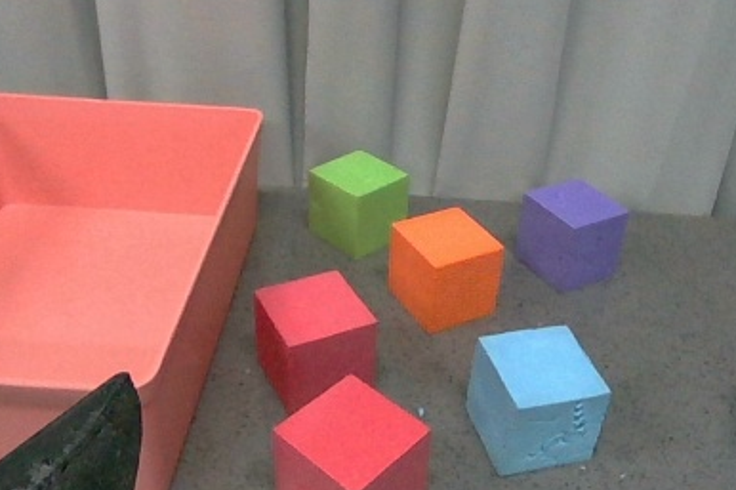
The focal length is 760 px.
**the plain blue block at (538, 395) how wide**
8.8 cm

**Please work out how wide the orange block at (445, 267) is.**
9.2 cm

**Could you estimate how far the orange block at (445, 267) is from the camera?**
52.8 cm

